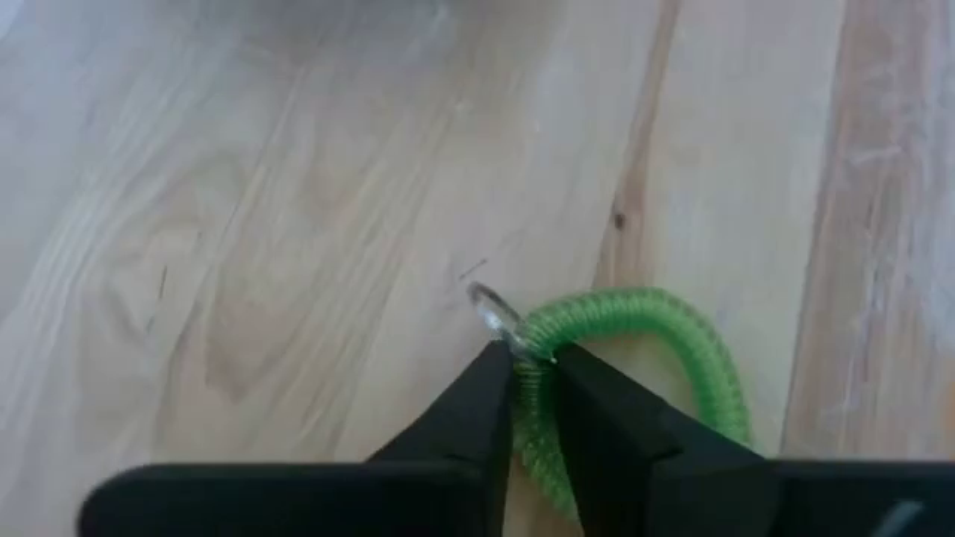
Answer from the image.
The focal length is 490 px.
left or right of the jaws: the green coil
right
If I'm looking through this camera, how far away is the green coil?
4.2 inches
Does the robot need to move its hand up or down, as its camera sees things, to point at the green coil?
up
